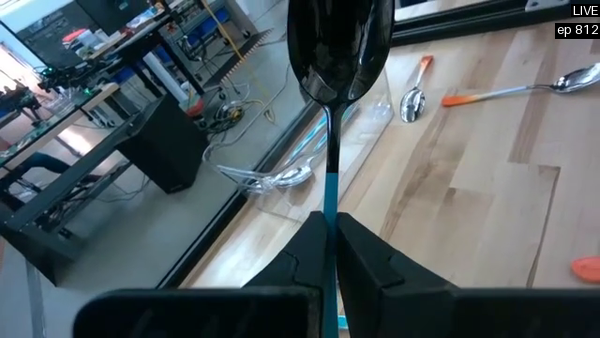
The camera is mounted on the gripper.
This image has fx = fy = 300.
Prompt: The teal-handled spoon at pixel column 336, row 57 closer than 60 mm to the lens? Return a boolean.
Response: False

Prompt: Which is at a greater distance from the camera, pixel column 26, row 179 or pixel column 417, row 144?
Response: The farther one is pixel column 26, row 179.

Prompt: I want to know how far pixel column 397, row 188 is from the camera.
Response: About 353 mm from the camera.

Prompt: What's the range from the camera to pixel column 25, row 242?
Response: Approximately 2290 mm.

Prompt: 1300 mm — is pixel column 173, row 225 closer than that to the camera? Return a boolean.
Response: False

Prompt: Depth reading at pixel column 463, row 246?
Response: Roughly 272 mm from the viewpoint.

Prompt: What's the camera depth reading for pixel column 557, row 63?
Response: 370 mm from the camera.

